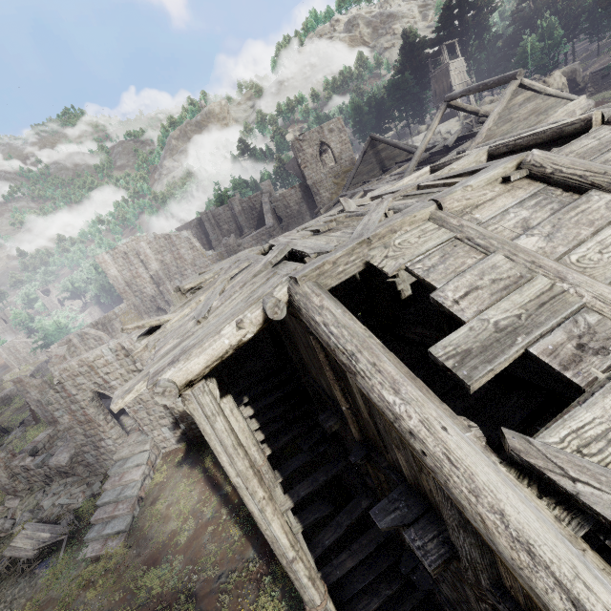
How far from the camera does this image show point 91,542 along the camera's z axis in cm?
1504

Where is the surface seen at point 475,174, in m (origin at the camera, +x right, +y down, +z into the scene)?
(3.07, -2.37, 5.51)

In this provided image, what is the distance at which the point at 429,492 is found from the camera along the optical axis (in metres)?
3.66

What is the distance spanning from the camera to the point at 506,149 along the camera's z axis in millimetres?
7711

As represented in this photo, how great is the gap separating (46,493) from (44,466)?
5.23 ft

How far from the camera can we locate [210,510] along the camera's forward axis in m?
14.2

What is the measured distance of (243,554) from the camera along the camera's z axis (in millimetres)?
11773

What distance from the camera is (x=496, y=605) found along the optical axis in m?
3.01

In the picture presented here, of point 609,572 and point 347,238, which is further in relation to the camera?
point 347,238

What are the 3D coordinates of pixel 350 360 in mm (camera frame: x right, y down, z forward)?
(527, 638, 3553)

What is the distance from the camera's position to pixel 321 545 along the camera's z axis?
706cm

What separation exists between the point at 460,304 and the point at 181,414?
17147mm

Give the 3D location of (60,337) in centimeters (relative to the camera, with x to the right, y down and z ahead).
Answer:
(-4657, 608, 5809)

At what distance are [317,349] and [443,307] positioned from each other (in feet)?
6.42

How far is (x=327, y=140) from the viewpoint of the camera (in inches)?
1336

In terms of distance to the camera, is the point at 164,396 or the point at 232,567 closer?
the point at 164,396

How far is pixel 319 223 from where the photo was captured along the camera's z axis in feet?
25.4

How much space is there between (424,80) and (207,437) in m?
67.6

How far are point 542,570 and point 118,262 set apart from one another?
40941 mm

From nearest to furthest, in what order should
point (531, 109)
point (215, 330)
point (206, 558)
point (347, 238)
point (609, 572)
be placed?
point (609, 572) < point (215, 330) < point (347, 238) < point (206, 558) < point (531, 109)

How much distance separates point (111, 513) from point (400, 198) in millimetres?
19705

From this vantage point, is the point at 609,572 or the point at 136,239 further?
the point at 136,239

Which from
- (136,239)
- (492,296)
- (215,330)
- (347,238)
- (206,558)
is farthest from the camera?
(136,239)
